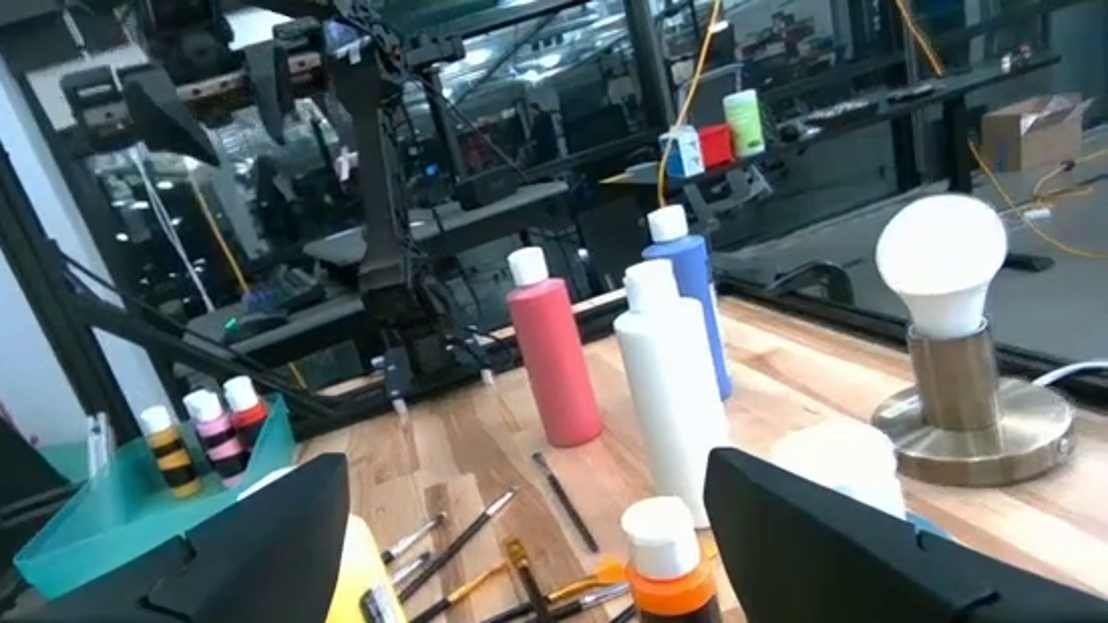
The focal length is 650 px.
As far as I can tell, the bottles are 52.8cm from the camera.
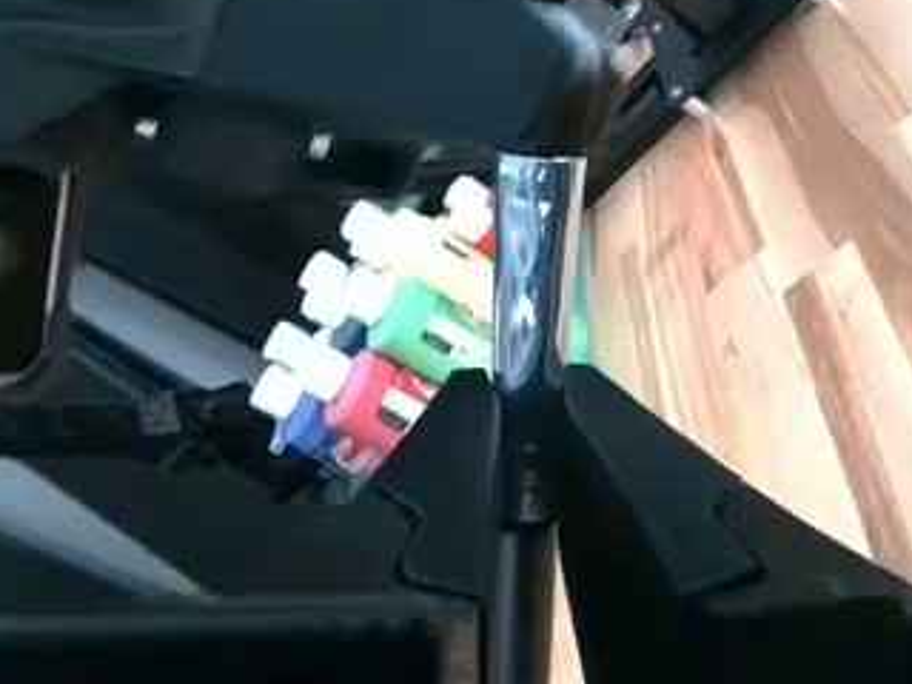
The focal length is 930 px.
As far as I can tell, the silver ferrule is 9.7cm from the camera.
